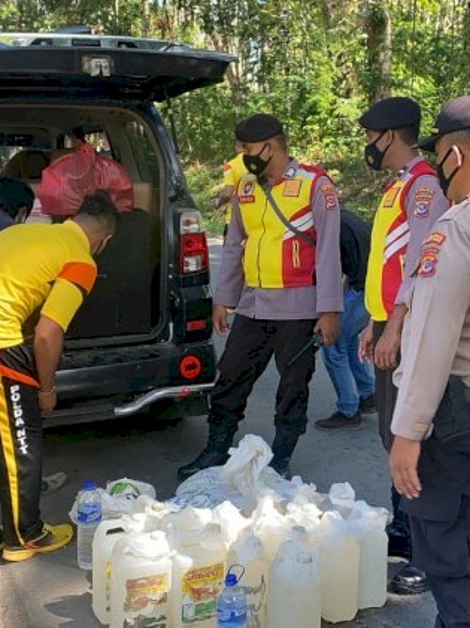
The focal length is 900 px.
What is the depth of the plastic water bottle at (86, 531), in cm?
363.5
